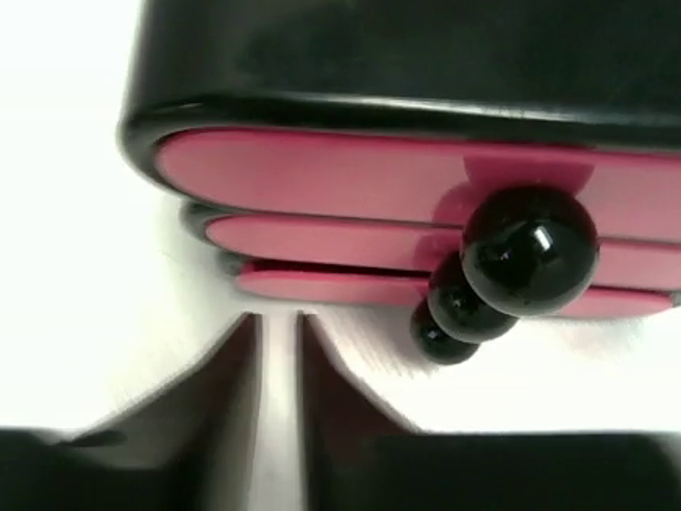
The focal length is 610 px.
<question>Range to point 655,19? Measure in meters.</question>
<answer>0.120</answer>
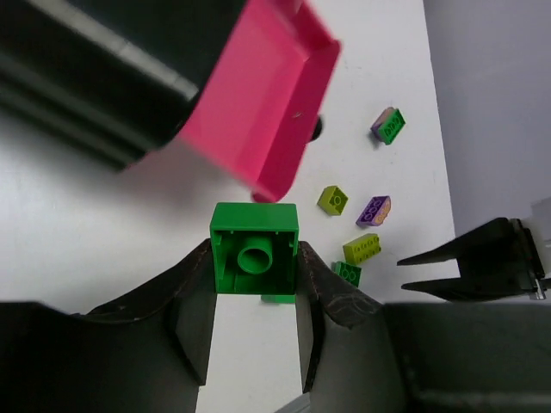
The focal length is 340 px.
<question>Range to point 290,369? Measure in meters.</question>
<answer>0.455</answer>
